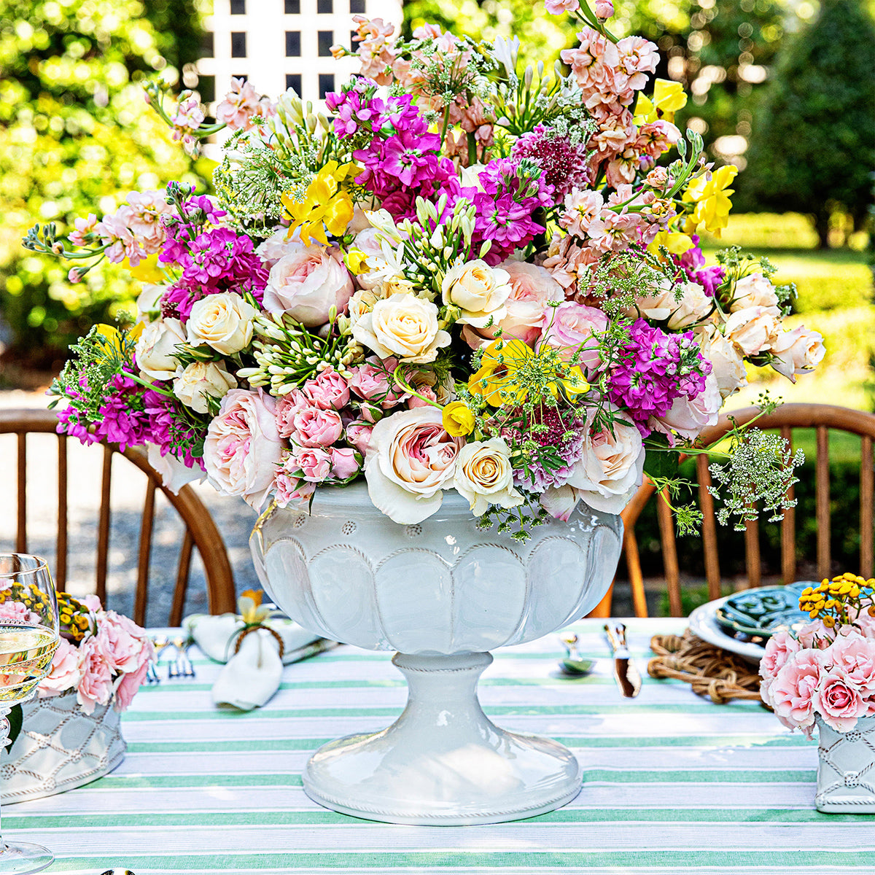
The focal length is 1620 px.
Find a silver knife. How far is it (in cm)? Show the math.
Location: (623, 661)
Edges: (612, 623), (634, 697)
Size in pixels = sqrt((634 - 612)^2 + (697 - 623)^2) = 77 px
Physical size ≈ 8.6 cm
Depth = focal length * physical size / size in pixels = 1620 * 8.6 / 77 = 180.9 cm
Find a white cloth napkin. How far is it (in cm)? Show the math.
Location: (251, 655)
Edges: (195, 643), (300, 657)
Size in pixels = sqrt((300 - 195)^2 + (657 - 643)^2) = 106 px
Physical size ≈ 11.8 cm
Depth = focal length * physical size / size in pixels = 1620 * 11.8 / 106 = 180.3 cm
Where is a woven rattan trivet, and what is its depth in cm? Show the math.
Location: (704, 668)
Edges: (650, 647), (758, 690)
Size in pixels = sqrt((758 - 650)^2 + (690 - 647)^2) = 116 px
Physical size ≈ 13.0 cm
Depth = focal length * physical size / size in pixels = 1620 * 13.0 / 116 = 181.6 cm
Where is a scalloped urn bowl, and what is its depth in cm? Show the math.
Location: (436, 646)
Edges: (362, 483), (488, 822)
Size in pixels = sqrt((488 - 362)^2 + (822 - 483)^2) = 362 px
Physical size ≈ 33.7 cm
Depth = focal length * physical size / size in pixels = 1620 * 33.7 / 362 = 150.8 cm
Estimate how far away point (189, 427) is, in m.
1.527
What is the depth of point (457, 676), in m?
1.569
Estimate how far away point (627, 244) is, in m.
1.464
